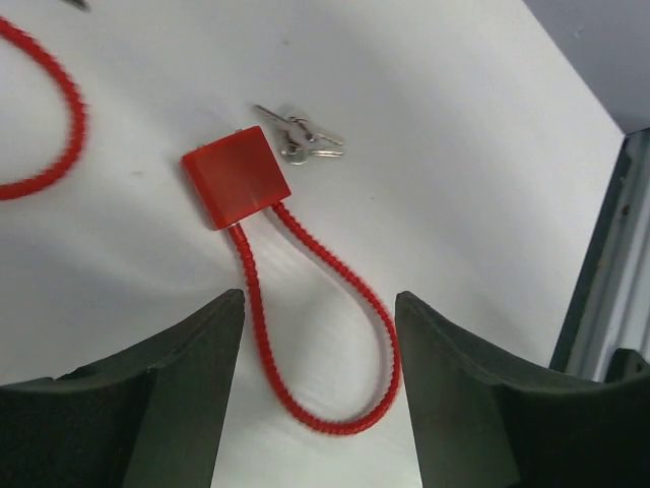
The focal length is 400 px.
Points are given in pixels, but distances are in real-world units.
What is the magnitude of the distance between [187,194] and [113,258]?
3.6cm

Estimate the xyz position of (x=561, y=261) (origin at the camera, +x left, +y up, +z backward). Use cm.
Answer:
(-15.5, -0.8, -25.9)

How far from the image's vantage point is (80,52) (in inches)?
5.62

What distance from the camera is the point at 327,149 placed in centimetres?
18.5

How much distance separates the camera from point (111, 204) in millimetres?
142

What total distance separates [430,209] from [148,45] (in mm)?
150

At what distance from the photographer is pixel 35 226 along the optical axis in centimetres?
13.1

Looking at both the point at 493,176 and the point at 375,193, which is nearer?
the point at 375,193

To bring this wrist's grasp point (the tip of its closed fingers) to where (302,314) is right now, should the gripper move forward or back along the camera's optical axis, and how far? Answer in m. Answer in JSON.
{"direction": "forward", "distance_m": 0.022}

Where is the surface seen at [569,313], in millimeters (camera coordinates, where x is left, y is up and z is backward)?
(-174, -46, -281)

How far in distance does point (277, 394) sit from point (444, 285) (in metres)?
0.104

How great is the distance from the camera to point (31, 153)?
0.133 meters

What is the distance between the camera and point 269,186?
0.152 metres

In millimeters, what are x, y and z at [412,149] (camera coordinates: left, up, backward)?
(-45, 53, -209)

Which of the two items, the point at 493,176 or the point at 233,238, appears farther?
the point at 493,176

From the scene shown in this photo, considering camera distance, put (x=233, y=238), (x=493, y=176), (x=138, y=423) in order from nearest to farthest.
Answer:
1. (x=138, y=423)
2. (x=233, y=238)
3. (x=493, y=176)

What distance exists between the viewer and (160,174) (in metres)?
0.151

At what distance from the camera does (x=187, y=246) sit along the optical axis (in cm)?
15.3

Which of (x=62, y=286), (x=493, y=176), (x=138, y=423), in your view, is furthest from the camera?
(x=493, y=176)

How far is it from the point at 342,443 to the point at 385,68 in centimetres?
18.6

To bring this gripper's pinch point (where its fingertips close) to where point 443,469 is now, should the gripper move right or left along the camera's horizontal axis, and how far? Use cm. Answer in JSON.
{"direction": "right", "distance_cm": 3.1}

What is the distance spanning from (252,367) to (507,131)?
0.207 m

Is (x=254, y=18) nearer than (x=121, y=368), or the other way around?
(x=121, y=368)

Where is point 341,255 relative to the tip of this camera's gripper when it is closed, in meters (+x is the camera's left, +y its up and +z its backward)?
(-0.010, 0.016, -0.034)

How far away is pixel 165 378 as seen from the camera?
0.261 feet

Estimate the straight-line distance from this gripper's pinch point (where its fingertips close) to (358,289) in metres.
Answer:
0.038

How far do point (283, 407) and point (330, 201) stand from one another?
9.2cm
